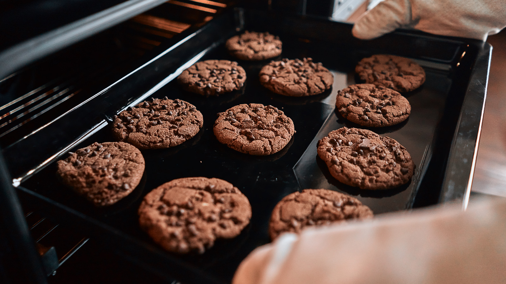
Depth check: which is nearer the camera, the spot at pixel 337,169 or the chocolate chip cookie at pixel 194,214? The chocolate chip cookie at pixel 194,214
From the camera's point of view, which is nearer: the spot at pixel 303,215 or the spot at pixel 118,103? The spot at pixel 303,215
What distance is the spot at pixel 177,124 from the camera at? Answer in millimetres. 386 millimetres
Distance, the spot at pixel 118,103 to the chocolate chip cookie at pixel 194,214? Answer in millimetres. 166 millimetres
